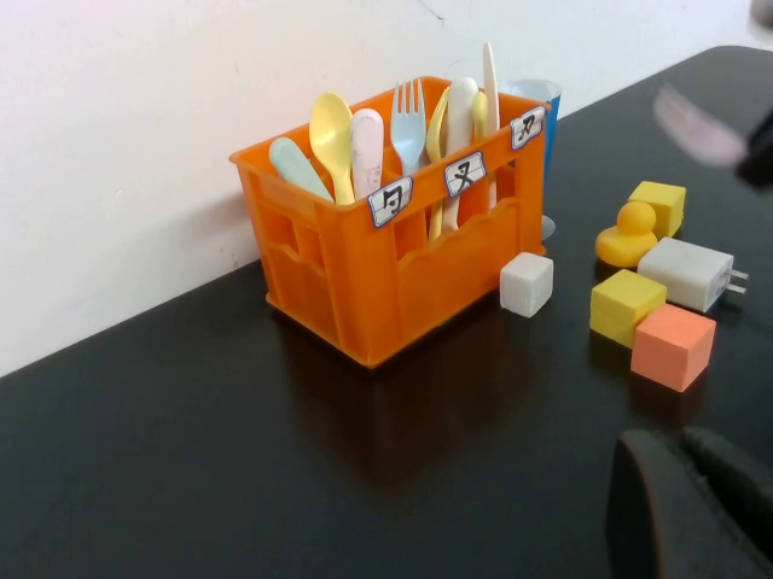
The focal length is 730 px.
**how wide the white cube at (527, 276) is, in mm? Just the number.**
39

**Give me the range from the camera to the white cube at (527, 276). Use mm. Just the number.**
536

